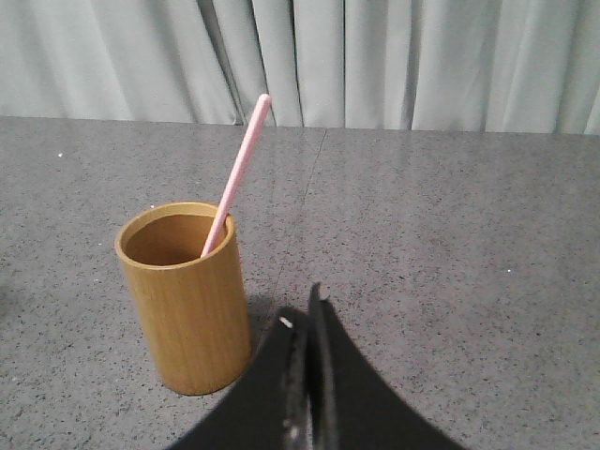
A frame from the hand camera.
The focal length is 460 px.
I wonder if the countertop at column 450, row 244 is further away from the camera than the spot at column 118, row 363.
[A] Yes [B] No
[A]

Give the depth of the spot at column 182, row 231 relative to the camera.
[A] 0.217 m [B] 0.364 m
[B]

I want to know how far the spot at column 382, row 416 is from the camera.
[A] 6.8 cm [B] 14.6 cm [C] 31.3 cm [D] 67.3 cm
[A]

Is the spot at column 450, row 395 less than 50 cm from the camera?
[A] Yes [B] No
[A]

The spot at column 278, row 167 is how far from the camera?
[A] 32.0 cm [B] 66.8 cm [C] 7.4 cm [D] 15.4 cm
[B]

